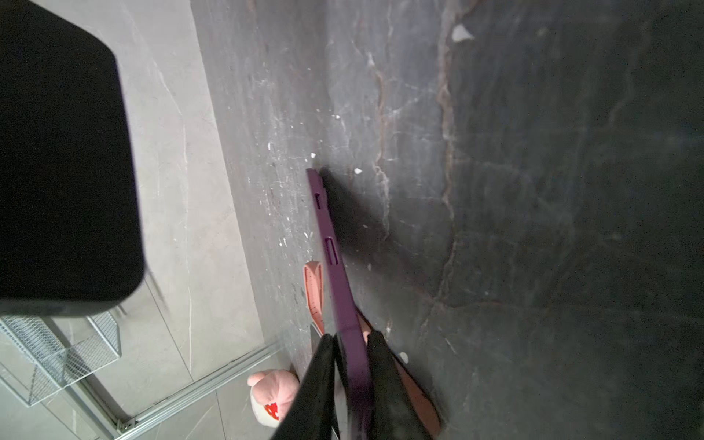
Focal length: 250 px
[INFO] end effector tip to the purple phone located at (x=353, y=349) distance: 0.022 m
